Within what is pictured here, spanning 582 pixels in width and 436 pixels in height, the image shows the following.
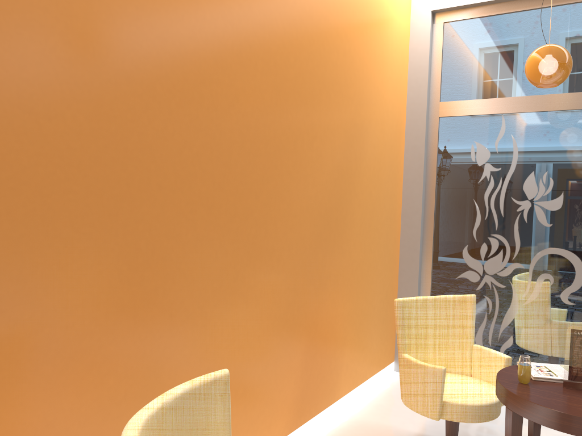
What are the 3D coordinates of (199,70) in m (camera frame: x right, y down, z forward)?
(-0.43, -0.70, 2.39)

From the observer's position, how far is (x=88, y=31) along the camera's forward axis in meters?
1.88

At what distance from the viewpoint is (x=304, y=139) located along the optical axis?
10.7 ft

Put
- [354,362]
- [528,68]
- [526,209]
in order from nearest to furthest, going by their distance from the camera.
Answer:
[528,68]
[354,362]
[526,209]

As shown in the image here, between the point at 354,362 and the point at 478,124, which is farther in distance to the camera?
the point at 478,124

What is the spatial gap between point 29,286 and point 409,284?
3.79m

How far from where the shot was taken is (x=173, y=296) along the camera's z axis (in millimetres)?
2319

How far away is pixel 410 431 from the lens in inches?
143

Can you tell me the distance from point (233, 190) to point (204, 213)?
254 millimetres

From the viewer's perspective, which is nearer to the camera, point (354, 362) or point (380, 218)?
point (354, 362)

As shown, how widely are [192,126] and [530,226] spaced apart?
332 cm

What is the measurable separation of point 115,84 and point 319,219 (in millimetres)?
1827

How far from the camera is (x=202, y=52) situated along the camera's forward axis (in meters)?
2.40

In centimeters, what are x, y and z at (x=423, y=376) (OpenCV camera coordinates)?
(80, 95, 303)

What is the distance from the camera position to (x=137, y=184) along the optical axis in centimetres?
211

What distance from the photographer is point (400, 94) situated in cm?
475

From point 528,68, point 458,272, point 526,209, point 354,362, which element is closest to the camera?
point 528,68

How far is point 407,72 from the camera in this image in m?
4.90

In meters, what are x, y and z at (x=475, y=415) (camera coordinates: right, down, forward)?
(1.09, 1.17, 2.98)

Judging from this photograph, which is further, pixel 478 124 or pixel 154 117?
pixel 478 124

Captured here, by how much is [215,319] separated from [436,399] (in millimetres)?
1421

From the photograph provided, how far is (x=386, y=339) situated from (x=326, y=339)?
129 centimetres

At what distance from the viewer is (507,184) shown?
452cm
